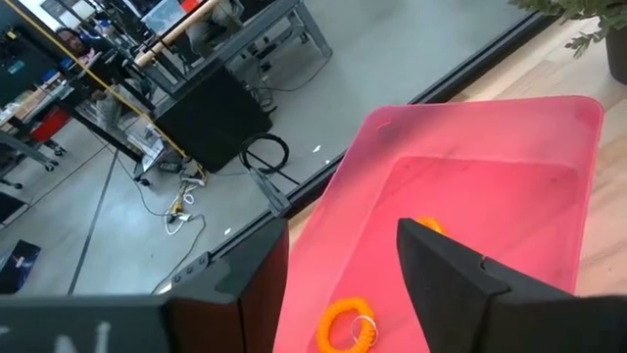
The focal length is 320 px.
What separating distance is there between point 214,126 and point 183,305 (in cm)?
227.7

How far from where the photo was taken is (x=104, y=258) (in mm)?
2551

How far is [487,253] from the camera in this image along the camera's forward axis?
0.260 m

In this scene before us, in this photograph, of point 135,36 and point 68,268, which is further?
point 68,268

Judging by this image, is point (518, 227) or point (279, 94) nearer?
point (518, 227)

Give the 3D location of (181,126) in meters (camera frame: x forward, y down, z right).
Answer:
(2.069, -0.348, -0.879)

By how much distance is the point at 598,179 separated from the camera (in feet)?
0.835

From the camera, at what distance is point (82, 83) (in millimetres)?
2243

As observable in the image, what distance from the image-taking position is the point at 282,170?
2012 mm

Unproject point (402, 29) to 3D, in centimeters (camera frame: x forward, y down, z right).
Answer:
(235.1, -111.1, 64.1)

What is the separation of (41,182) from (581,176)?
6270 mm

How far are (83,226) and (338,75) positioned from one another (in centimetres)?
291.6

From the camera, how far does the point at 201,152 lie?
222.1 centimetres

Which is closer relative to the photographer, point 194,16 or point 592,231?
point 592,231

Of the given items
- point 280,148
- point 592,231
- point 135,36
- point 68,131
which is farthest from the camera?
point 68,131

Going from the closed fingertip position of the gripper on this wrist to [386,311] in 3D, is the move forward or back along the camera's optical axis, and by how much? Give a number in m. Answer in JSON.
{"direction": "forward", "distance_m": 0.171}

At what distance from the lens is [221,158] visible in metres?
2.315

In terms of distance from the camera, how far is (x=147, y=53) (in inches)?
85.35

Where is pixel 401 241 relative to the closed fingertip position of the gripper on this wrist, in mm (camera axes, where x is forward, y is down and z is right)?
(-8, 1, 17)

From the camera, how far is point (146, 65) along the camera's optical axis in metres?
2.209

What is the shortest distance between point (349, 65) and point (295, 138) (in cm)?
75.5

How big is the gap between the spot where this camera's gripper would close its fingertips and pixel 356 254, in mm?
231

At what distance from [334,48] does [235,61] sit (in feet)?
3.762

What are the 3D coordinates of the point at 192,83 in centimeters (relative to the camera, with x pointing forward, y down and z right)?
(207.9, -62.7, -81.3)

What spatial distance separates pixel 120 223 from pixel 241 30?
1.951 m

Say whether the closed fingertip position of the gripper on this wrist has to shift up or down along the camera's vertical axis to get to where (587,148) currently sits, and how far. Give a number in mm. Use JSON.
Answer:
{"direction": "up", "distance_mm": 42}

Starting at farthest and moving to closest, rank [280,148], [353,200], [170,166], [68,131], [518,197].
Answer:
1. [68,131]
2. [170,166]
3. [280,148]
4. [353,200]
5. [518,197]
